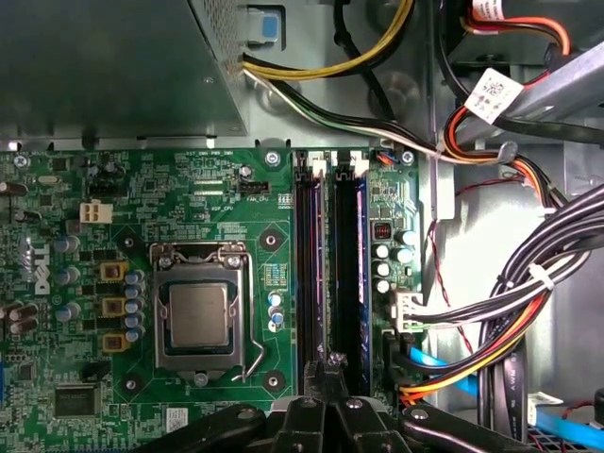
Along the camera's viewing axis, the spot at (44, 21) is 3.7 inches out.
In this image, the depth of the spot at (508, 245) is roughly 8.6 inches.
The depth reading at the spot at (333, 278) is 7.7 inches.
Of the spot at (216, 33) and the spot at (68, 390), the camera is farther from the spot at (68, 390).
